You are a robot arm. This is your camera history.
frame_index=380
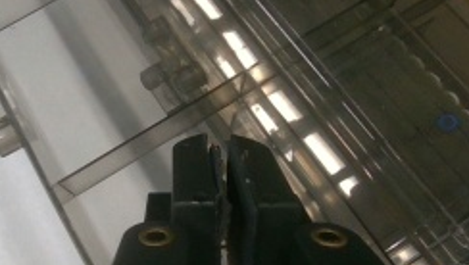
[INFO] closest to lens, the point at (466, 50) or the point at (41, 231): the point at (41, 231)
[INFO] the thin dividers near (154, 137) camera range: 21 centimeters
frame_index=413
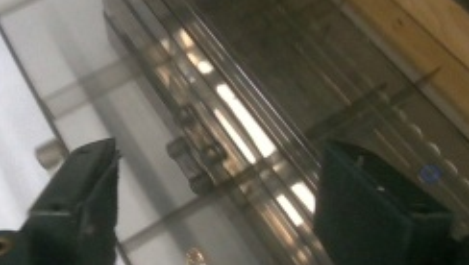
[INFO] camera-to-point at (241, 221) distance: 24 centimeters
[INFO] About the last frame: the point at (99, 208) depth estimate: 8 centimeters
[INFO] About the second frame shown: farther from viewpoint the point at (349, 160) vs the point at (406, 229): the point at (349, 160)
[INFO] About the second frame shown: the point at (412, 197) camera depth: 8 centimeters
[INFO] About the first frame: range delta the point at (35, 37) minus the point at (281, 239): 14 centimeters
